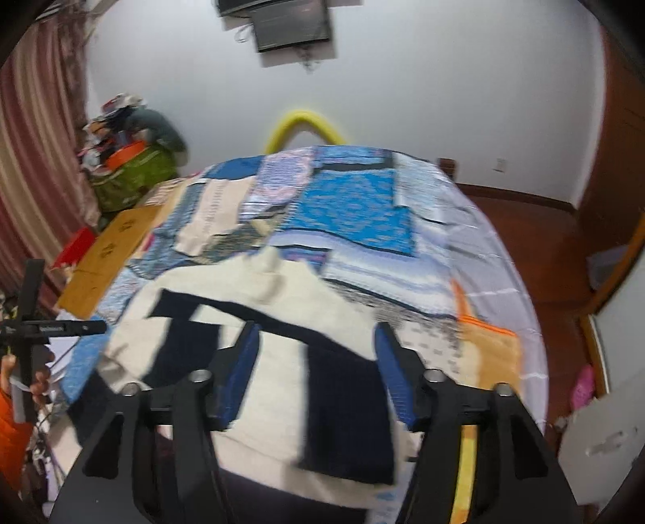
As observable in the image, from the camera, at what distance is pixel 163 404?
62 mm

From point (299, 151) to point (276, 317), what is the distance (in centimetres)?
55.2

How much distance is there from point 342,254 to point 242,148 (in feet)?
4.536

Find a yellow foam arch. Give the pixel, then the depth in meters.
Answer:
(304, 125), 1.280 meters

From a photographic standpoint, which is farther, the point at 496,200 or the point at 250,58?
the point at 496,200

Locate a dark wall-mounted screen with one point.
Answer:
(288, 22)

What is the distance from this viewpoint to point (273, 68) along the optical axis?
103.6cm

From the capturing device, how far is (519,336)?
0.308 m

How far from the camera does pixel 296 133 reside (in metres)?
1.323

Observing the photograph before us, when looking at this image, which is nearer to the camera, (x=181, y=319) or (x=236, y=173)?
(x=181, y=319)

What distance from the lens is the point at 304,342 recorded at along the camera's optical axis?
282mm

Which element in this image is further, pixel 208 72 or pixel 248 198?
pixel 208 72

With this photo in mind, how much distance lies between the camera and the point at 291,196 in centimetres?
56.5

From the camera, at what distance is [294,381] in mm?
232

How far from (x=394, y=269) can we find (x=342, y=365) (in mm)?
201

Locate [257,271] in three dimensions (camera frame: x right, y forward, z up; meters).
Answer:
(-0.078, 0.331, -0.005)

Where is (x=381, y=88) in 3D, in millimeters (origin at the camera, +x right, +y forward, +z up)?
(353, 1049, 962)

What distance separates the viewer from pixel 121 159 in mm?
1062

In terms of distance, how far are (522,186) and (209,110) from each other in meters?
2.173
